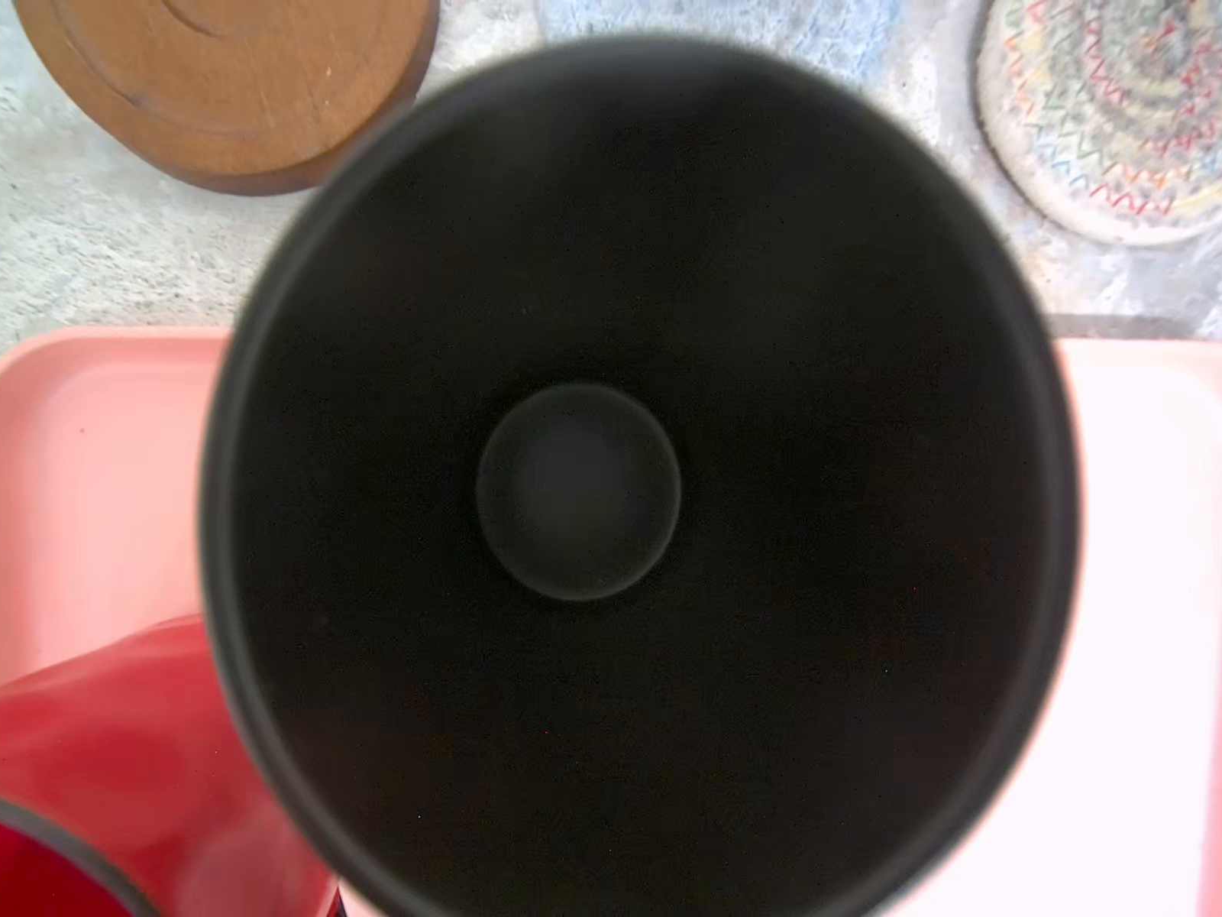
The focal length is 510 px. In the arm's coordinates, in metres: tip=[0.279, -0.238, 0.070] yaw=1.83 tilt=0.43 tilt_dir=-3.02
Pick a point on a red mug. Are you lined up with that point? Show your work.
Red mug: at (79, 797)
Going straight down, the gripper lands at: (534, 654)
Offset right in the picture ≈ -0.068 m
Offset up in the picture ≈ 0.011 m (measured parallel to the ground, though from here the point appears below the landing spot)
Picture right, in the arm's axes = (cos(yaw), sin(yaw)) = (cos(1.83), sin(1.83)) = (-0.256, 0.967)
Picture up, in the arm's axes = (-sin(yaw), cos(yaw)) = (-0.967, -0.256)
Move = offset right × picture right + offset up × picture up = -0.068 × (-0.256, 0.967) + 0.011 × (-0.967, -0.256) = (0.007, -0.069) m
Goal = tip + move = (0.279, -0.238) + (0.007, -0.069) = (0.286, -0.307) m
Distance to move = √(0.007² + (-0.069)²) = 0.069 m
Lined up (within 0.02 m)? 0.069 ≥ 0.02, so no
